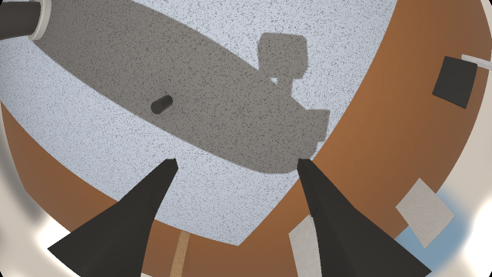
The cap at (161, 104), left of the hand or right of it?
Left
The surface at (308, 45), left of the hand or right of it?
Right
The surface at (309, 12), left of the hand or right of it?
Right
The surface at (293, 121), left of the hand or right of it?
Right
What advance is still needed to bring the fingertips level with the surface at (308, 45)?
122 millimeters
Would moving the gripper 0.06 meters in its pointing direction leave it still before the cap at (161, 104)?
Yes
